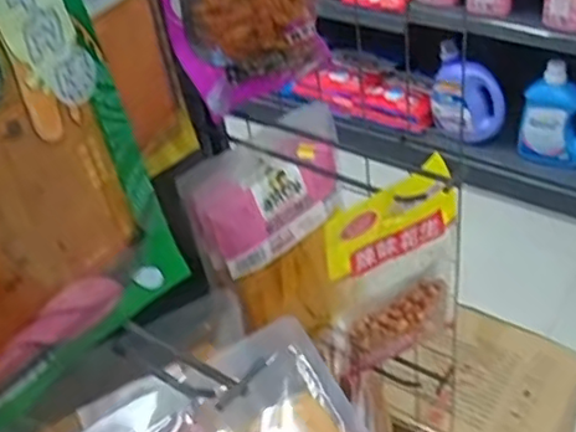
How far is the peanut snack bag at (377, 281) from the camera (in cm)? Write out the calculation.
Opposite edges: (437, 153), (341, 382)
Actual size ~ 22.9 cm
Size in pixels = sqrt((437 - 341)**2 + (382 - 153)**2) = 248 px
Focal length ~ 700 px
Distance from the camera = focal length * actual size / size in pixels = 700 * 22.9 / 248 = 64.6 cm
